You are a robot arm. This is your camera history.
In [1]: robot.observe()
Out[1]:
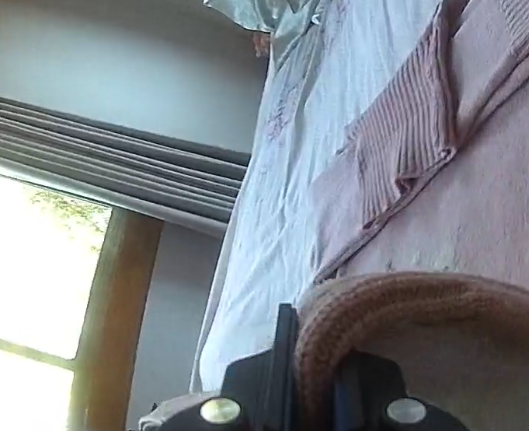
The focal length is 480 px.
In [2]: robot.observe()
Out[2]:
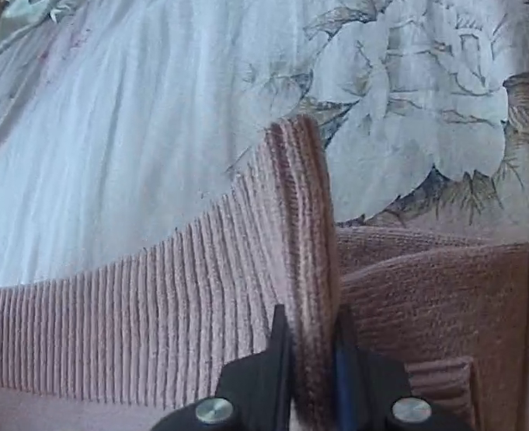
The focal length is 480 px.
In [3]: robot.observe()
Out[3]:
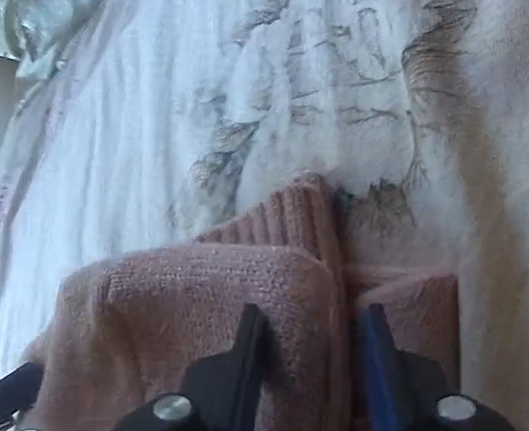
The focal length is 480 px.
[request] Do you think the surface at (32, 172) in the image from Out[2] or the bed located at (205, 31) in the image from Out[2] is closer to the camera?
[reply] The bed located at (205, 31) in the image from Out[2].
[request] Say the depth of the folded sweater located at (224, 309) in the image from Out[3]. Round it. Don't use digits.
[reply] Thirteen centimetres.
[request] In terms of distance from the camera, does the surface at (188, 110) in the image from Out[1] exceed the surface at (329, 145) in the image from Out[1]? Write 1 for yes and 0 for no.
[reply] 1
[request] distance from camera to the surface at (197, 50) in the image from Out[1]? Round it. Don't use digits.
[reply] Two hundred thirty-two centimetres.
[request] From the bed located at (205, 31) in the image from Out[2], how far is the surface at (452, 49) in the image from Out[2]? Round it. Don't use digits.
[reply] Twenty-one centimetres.
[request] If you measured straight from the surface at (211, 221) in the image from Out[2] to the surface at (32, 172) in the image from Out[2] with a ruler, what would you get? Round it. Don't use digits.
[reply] Thirty-nine centimetres.
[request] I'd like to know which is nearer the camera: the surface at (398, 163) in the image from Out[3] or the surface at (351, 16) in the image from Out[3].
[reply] The surface at (398, 163) in the image from Out[3].
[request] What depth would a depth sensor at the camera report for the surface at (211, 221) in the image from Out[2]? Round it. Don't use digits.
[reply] Eighteen centimetres.
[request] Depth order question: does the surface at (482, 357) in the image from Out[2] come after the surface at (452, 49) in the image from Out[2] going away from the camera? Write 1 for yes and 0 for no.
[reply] 0
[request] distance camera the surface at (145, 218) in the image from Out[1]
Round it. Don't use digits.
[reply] One hundred eighty-four centimetres.
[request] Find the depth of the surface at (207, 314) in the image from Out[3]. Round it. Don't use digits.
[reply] Thirteen centimetres.
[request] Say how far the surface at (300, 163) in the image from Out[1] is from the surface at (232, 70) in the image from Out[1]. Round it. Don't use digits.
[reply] One hundred sixty-four centimetres.
